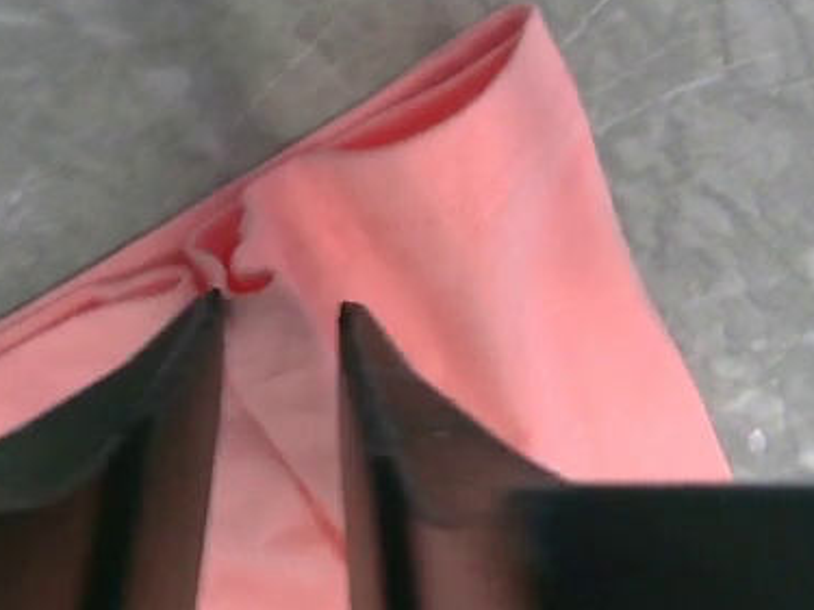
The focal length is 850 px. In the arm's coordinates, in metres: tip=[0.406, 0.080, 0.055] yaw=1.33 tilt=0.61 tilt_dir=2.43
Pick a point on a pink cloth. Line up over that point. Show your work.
Pink cloth: at (450, 207)
Spot straight below the gripper: (238, 249)
Offset right in the picture: about 0.044 m
Offset up in the picture: about 0.008 m
Picture right, in the arm's axes = (cos(yaw), sin(yaw)) = (cos(1.33), sin(1.33)) = (0.238, 0.971)
Picture up, in the arm's axes = (-sin(yaw), cos(yaw)) = (-0.971, 0.238)
Move = offset right * picture right + offset up * picture up = 0.044 * (0.238, 0.971) + 0.008 * (-0.971, 0.238) = (0.003, 0.045) m
Goal = tip + move = (0.406, 0.080) + (0.003, 0.045) = (0.409, 0.125) m
Length of the move = sqrt(0.003^2 + 0.045^2) = 0.045 m
Lined up already (within 0.02 m)? 0.045 >= 0.02, so no
